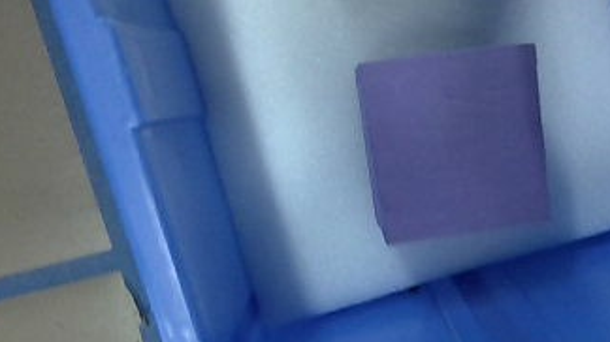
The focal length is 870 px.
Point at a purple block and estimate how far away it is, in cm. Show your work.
Location: (452, 132)
Edge pixels: (444, 54), (469, 232)
Span in pixels = √((469 - 444)² + (232 - 54)²) = 180 px
Actual span ≈ 5.9 cm
Depth = focal length × actual span / span in pixels = 870 × 5.9 / 180 = 28.5 cm
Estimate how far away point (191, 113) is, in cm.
31.1
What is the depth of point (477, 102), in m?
0.282
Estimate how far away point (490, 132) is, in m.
0.284
